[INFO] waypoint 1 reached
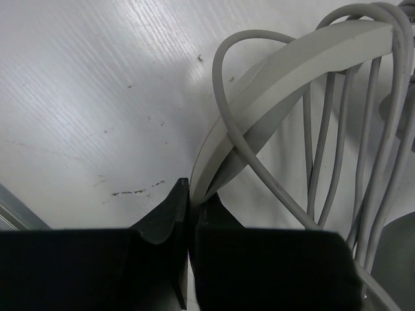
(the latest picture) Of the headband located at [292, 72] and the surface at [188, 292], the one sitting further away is the surface at [188, 292].
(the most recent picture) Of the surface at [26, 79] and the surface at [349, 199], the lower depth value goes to the surface at [26, 79].
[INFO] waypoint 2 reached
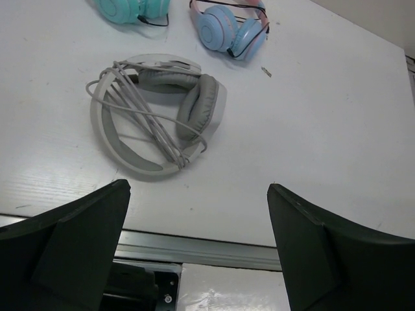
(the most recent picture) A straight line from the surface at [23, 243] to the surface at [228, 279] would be 41.0 centimeters long.
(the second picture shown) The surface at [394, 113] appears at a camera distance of 74.2 centimeters.
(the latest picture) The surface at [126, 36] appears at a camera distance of 48.1 centimeters.
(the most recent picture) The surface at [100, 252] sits 11.4 centimeters from the camera.
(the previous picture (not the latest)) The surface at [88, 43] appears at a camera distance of 15.6 centimeters.
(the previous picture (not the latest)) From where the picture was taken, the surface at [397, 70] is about 8.4 centimeters away.
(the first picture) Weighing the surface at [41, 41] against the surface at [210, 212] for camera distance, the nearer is the surface at [210, 212].
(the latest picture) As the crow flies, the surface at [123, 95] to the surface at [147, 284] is 27.6 centimeters.
